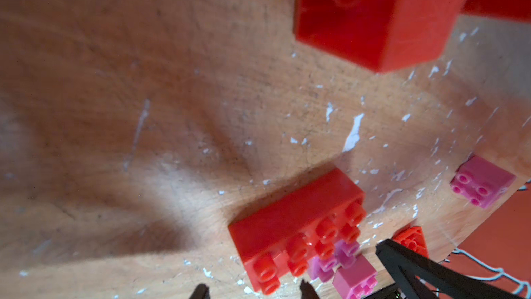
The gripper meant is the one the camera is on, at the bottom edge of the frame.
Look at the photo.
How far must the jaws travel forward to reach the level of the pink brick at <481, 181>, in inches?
About 4 inches.
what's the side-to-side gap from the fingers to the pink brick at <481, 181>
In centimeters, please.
20 centimeters right, approximately.
